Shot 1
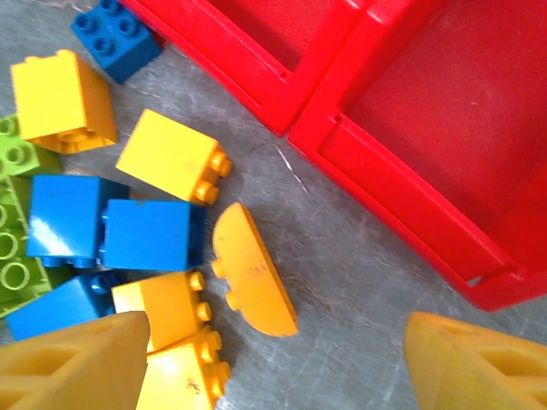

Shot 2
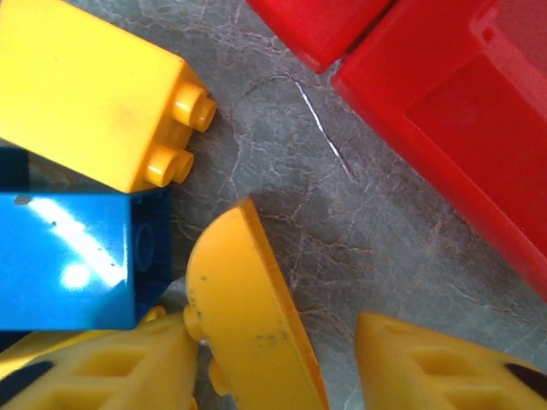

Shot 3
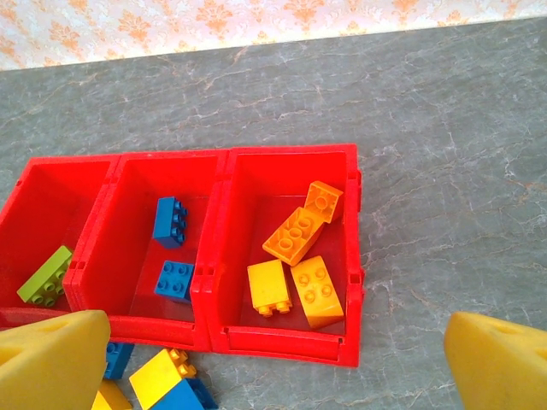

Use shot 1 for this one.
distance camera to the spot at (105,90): 18.5cm
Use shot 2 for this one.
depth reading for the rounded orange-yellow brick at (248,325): 7.7cm
